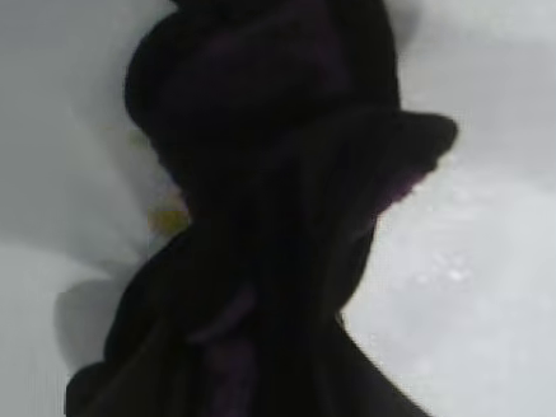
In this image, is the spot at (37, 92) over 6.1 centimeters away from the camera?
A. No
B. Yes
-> B. Yes
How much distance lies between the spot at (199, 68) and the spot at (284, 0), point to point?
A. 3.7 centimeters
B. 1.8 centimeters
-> B. 1.8 centimeters
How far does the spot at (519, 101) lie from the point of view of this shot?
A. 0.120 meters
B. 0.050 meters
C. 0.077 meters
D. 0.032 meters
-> A. 0.120 meters
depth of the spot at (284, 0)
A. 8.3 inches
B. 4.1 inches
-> B. 4.1 inches
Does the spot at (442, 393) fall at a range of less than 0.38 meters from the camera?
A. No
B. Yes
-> B. Yes
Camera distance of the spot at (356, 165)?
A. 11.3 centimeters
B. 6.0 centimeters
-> A. 11.3 centimeters
